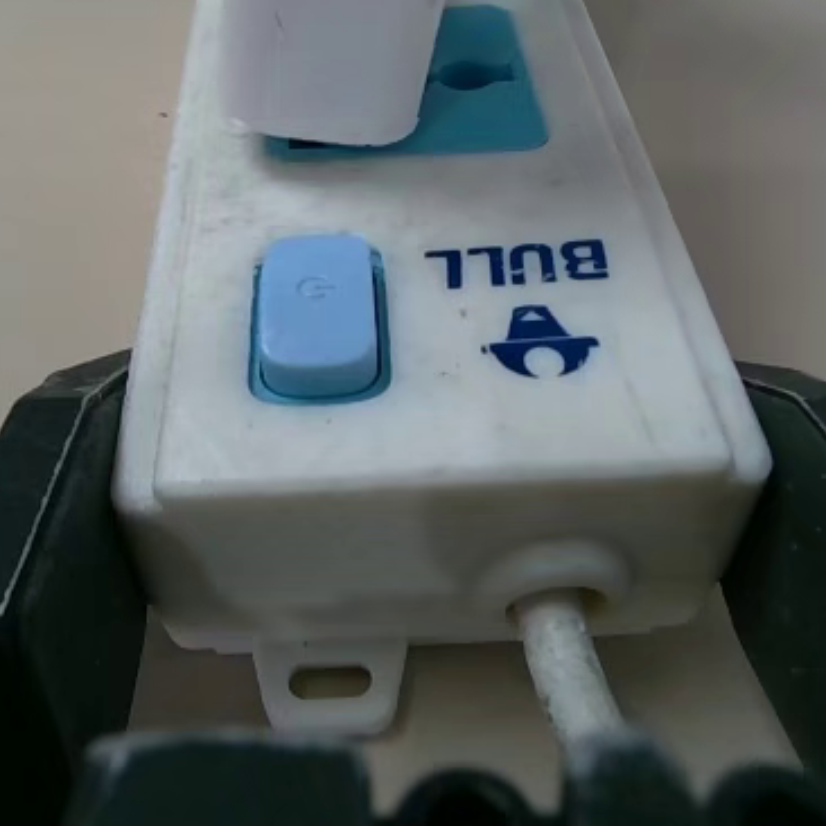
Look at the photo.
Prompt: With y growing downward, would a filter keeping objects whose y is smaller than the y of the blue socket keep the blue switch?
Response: no

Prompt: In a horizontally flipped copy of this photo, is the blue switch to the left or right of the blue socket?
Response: right

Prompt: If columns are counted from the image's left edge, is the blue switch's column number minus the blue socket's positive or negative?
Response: negative

